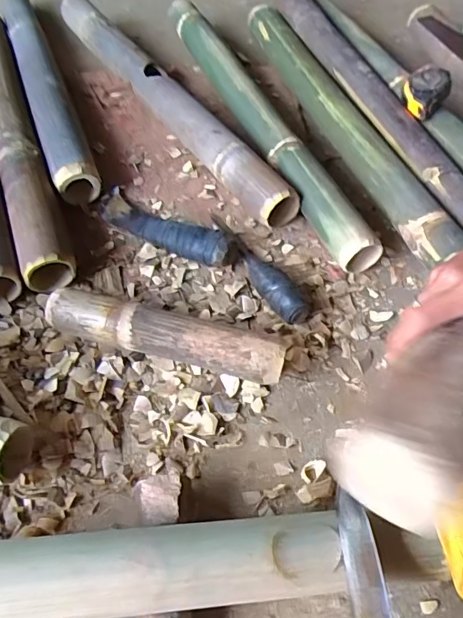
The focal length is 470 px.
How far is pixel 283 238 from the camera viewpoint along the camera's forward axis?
1.997 feet

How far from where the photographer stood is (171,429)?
47.5 cm

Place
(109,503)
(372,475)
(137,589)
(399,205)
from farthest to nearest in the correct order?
(399,205) > (109,503) > (137,589) > (372,475)

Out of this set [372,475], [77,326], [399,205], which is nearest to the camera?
[372,475]

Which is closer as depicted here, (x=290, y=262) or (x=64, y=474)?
(x=64, y=474)

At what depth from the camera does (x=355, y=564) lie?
0.340m

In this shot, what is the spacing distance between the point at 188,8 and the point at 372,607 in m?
0.964

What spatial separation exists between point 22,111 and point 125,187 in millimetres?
196

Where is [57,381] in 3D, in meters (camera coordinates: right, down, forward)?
(-0.177, 0.073, 0.492)

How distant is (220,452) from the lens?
465 millimetres

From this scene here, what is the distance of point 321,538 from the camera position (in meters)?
0.358

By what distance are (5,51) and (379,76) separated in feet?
2.035

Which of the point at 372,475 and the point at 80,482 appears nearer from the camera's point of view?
the point at 372,475

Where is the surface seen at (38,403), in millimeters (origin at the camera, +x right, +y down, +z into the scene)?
(-191, 93, 478)

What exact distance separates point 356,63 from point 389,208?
0.876 feet

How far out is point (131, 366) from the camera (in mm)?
509

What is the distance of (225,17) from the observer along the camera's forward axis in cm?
98.4

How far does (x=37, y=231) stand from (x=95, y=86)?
39.4 centimetres

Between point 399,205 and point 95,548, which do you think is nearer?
point 95,548

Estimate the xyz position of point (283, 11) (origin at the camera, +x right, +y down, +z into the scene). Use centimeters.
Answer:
(9.0, -51.3, 80.2)

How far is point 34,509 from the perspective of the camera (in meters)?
0.436

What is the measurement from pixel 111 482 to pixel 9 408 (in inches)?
4.84

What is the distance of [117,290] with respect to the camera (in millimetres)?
565
